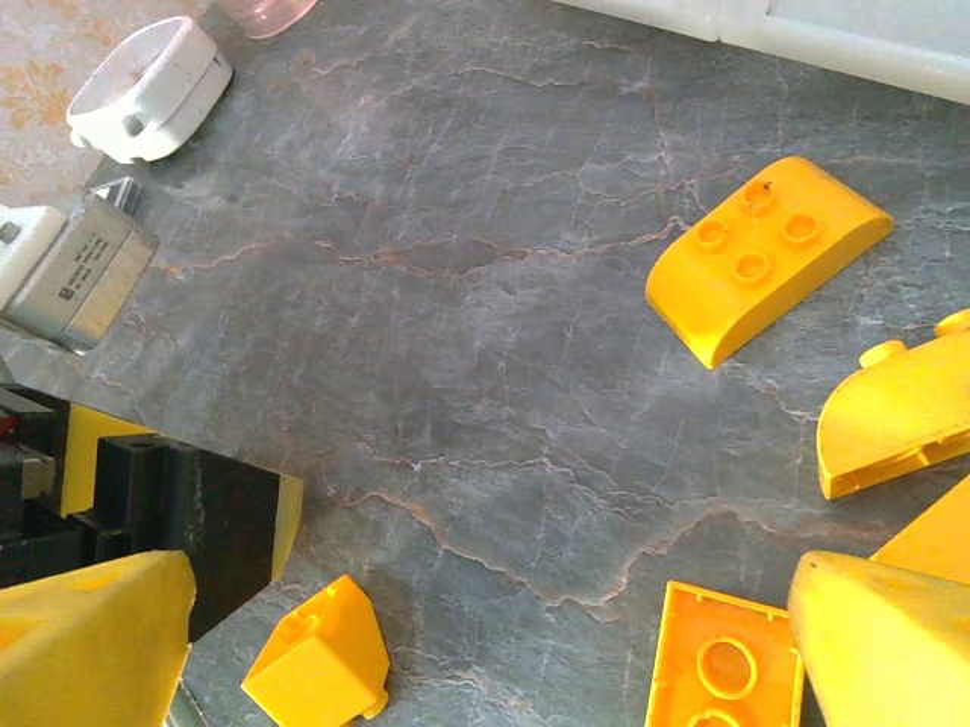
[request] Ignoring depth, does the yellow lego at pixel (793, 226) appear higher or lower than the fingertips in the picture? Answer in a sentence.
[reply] In the picture, the yellow lego at pixel (793, 226) appears higher than the fingertips.
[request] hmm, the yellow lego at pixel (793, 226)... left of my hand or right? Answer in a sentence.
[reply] The side of the gripper that the yellow lego at pixel (793, 226) is on is the right.
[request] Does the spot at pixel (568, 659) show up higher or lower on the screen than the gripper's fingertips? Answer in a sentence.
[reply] In the photo, the spot at pixel (568, 659) appears lower than the gripper's fingertips.
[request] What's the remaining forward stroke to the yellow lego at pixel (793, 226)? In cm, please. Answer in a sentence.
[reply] The gripper's remaining advance to be level with the yellow lego at pixel (793, 226) is 8.9 centimeters.
